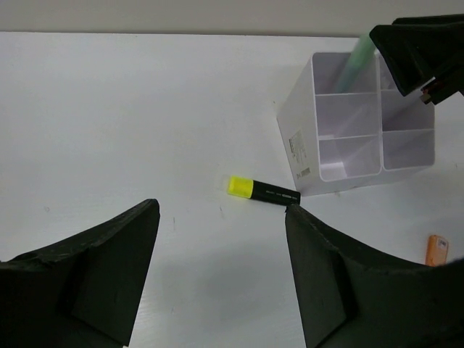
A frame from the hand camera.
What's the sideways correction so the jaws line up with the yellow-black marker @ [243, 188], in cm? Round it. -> 2 centimeters to the right.
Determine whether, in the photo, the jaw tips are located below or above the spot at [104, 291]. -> Above.
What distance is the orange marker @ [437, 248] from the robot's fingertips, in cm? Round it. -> 43 centimeters.
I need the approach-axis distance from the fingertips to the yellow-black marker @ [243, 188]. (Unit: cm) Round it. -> 15 centimeters.
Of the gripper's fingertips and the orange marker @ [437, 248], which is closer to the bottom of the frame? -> The orange marker @ [437, 248].
